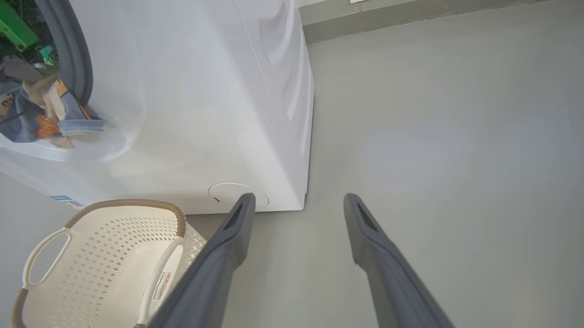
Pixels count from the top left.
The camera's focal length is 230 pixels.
Input: Depth order question: does the surface at column 232, row 199 come after the washing machine located at column 205, row 114 going away from the camera?
A. No
B. Yes
Output: B
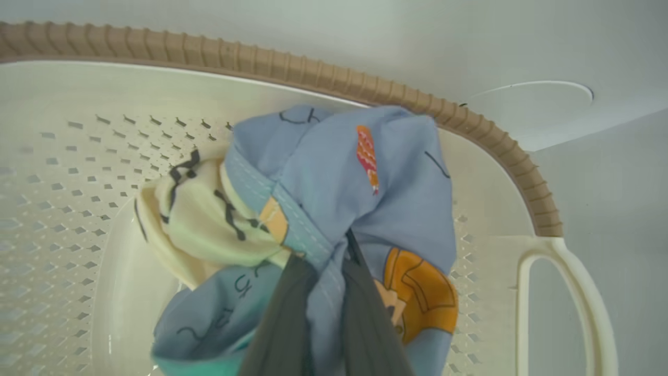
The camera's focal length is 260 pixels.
Input: Depth order question: does the surface at column 301, row 34 come after the surface at column 111, row 272 going away from the camera?
A. No
B. Yes
Output: A
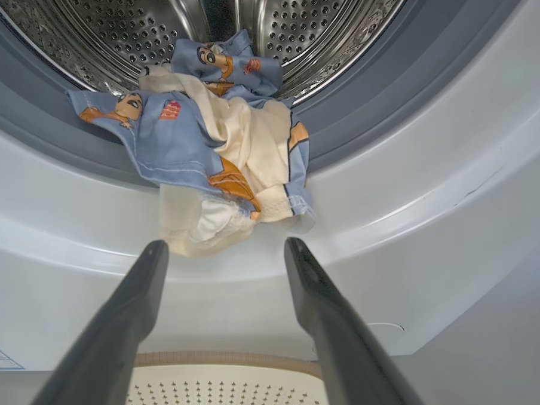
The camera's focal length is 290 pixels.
Input: Depth order question: does the surface at column 249, row 323 come after the grey gasket located at column 2, row 107 going away from the camera?
A. Yes
B. No
Output: A
